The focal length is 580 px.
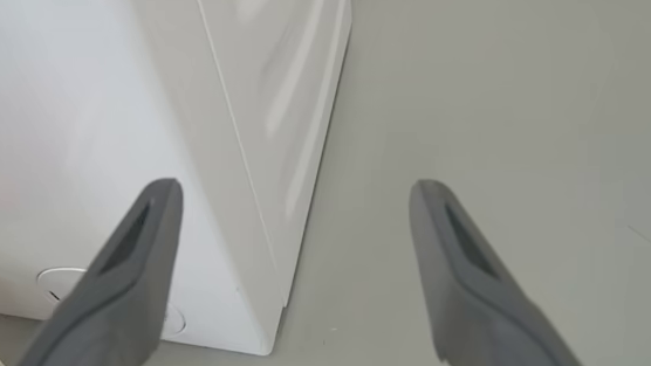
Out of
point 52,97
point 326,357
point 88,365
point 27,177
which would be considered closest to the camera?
point 88,365

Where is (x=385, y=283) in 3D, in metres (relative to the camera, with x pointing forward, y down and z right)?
(0.460, 0.076, 0.045)

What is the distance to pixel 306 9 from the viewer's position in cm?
40.5

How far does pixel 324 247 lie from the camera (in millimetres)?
483

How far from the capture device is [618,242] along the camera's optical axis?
46.2 centimetres

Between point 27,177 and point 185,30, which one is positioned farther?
point 27,177

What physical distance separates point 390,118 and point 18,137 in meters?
0.38

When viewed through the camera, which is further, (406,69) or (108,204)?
(406,69)

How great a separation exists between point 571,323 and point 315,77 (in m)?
0.26

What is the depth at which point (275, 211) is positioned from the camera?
1.264 ft

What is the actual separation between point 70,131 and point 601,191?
41.9 centimetres

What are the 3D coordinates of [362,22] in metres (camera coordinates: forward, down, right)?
(0.652, -0.185, 0.043)

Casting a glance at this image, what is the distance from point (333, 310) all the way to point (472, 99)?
251 millimetres

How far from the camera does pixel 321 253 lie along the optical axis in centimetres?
47.9

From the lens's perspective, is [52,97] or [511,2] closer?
[52,97]

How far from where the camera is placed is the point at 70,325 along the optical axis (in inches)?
2.76

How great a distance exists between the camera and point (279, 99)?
361 mm

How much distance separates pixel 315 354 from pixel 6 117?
0.28 meters

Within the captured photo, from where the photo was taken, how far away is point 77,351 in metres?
0.07

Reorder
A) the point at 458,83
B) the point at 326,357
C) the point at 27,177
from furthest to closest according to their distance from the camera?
the point at 458,83 > the point at 326,357 > the point at 27,177

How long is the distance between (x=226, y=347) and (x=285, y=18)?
23.1 cm

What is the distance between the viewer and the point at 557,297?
0.44 metres

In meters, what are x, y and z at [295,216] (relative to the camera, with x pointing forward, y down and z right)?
(0.444, 0.025, -0.023)
